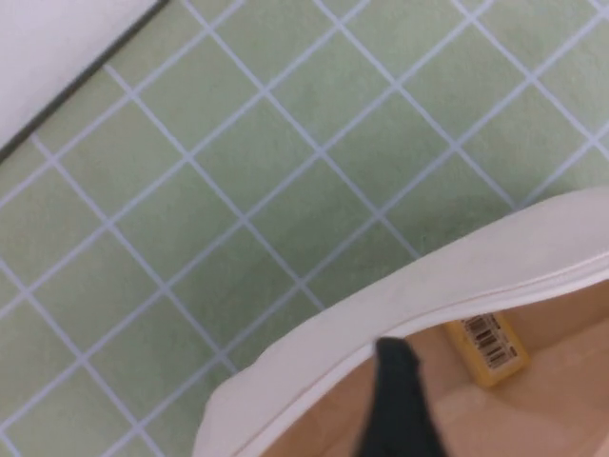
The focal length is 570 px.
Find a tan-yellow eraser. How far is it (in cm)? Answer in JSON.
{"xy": [486, 347], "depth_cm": 27.4}
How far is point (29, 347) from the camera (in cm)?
28.8
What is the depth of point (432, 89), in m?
0.300
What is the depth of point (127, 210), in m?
0.296
